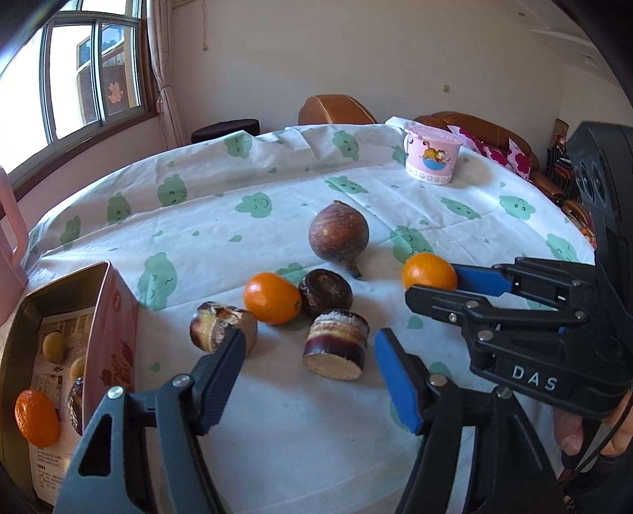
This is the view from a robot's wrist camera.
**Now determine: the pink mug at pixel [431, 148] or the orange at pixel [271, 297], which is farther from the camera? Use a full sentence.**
Comparing how far the pink mug at pixel [431, 148] and the orange at pixel [271, 297] are from the camera, the farther is the pink mug.

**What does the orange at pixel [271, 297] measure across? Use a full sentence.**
A grasp on the orange at pixel [271, 297] requires a jaw opening of about 36 mm.

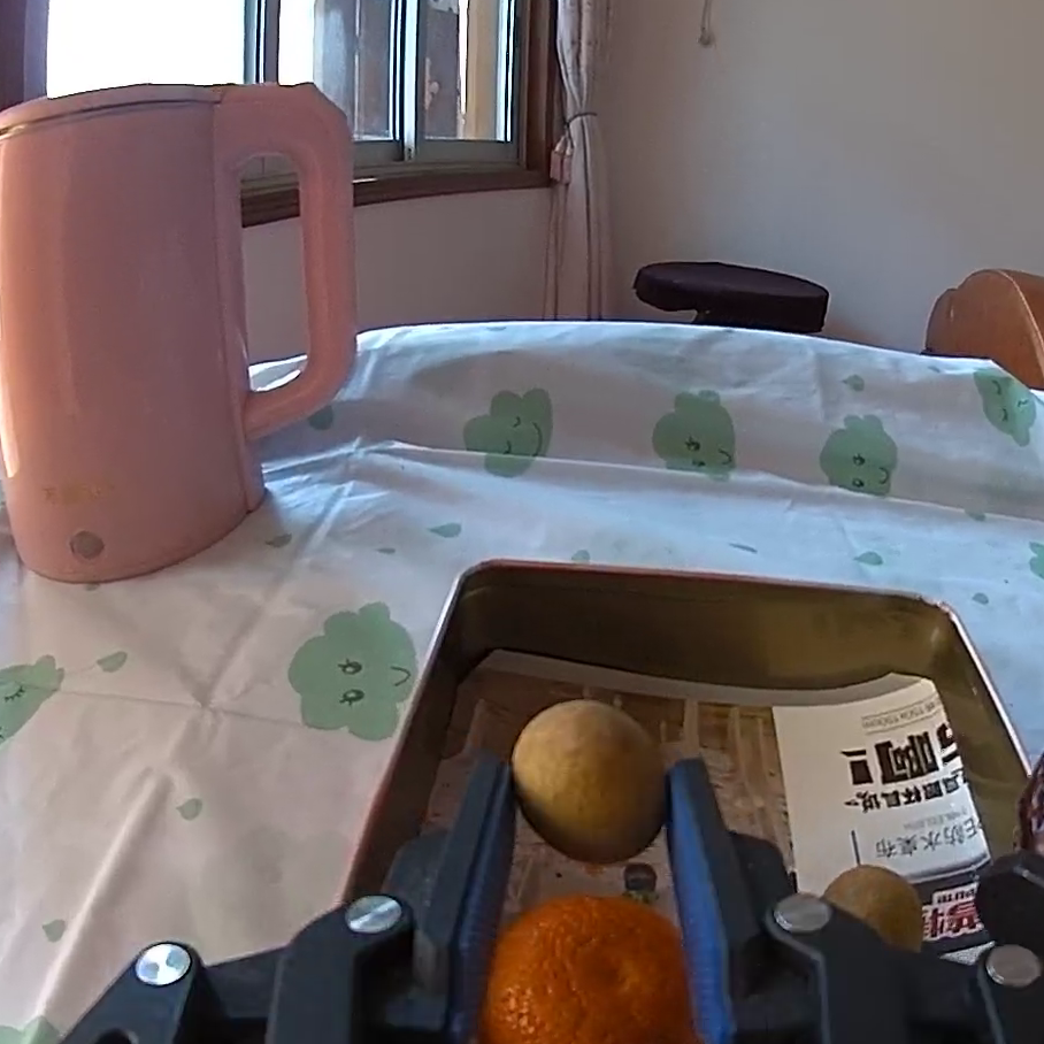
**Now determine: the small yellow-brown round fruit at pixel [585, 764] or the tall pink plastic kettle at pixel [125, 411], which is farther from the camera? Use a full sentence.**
Comparing how far the small yellow-brown round fruit at pixel [585, 764] and the tall pink plastic kettle at pixel [125, 411] are from the camera, the farther is the tall pink plastic kettle.

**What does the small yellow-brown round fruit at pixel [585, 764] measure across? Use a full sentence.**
A grasp on the small yellow-brown round fruit at pixel [585, 764] requires a jaw opening of about 24 mm.

